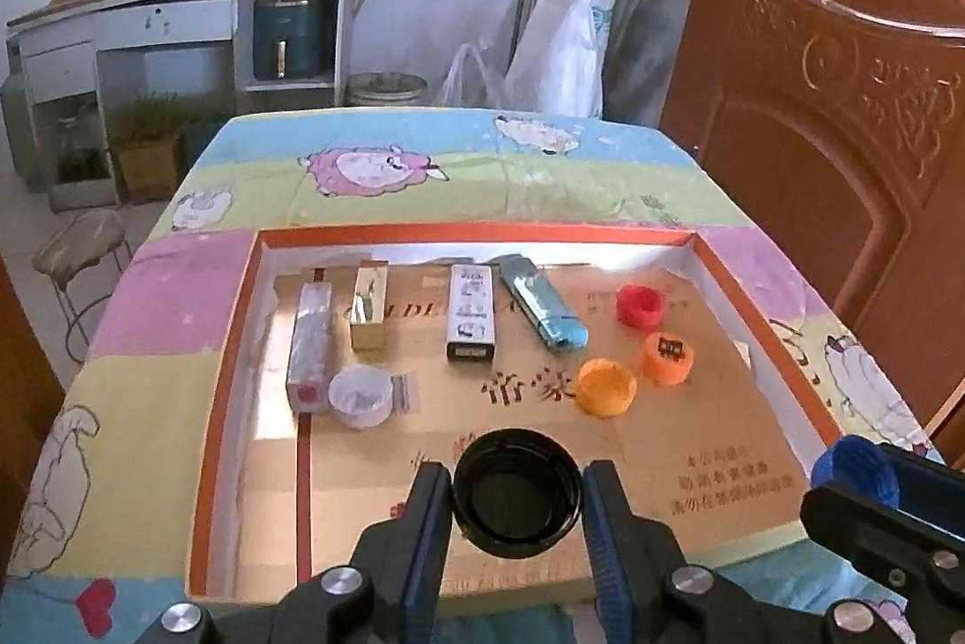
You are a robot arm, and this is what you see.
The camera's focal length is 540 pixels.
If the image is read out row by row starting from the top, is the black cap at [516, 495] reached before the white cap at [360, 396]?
no

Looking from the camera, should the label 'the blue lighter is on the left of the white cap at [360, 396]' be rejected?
yes

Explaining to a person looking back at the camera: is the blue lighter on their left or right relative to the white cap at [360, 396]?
left

